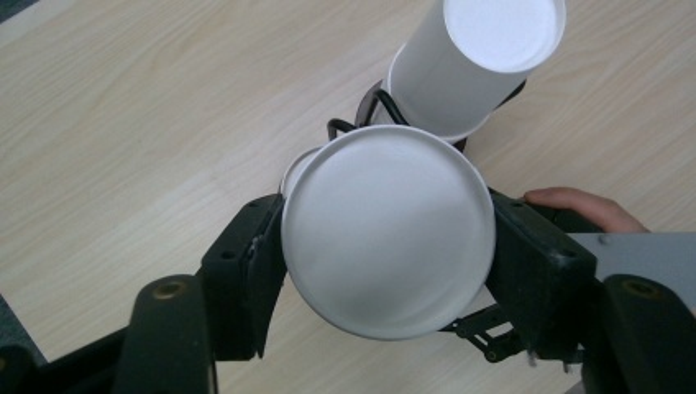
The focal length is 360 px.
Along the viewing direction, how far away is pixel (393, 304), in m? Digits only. 0.089
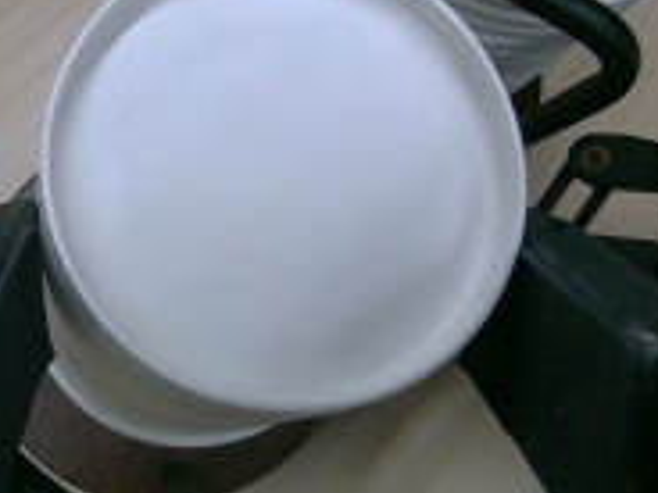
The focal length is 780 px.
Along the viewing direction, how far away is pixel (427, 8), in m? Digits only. 0.091
